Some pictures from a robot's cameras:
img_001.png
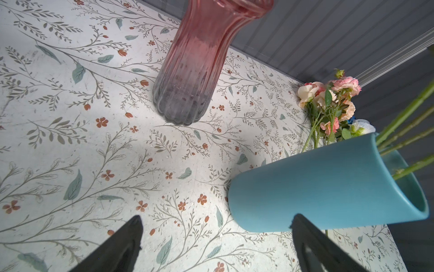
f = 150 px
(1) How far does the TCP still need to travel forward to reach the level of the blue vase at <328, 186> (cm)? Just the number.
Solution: 4.4
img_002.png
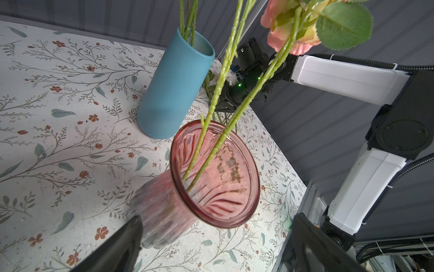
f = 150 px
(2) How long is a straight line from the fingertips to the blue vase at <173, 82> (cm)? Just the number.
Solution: 22.4
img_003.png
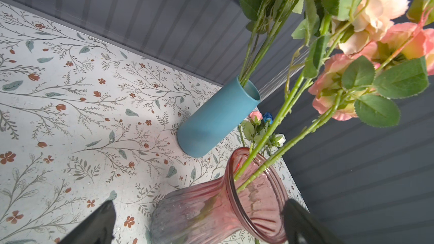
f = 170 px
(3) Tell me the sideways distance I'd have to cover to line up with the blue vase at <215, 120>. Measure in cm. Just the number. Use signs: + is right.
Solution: +3.6
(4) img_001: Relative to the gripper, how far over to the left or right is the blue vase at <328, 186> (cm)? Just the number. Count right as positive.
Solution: +10.3
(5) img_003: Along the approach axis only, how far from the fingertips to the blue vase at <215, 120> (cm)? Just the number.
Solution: 25.5
